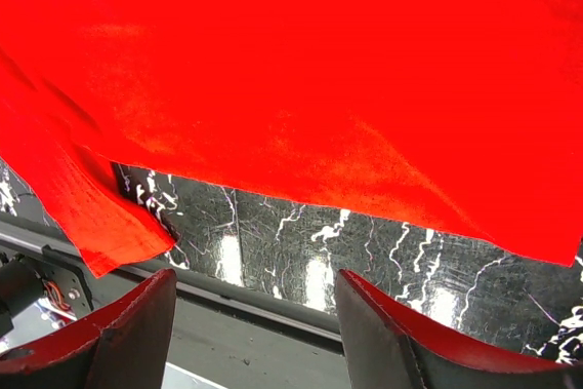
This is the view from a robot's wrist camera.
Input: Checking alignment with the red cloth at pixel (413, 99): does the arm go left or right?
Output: Right, no doubt.
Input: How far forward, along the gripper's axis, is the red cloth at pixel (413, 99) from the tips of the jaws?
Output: About 10.5 cm, forward only.
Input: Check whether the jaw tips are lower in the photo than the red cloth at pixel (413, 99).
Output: Yes.
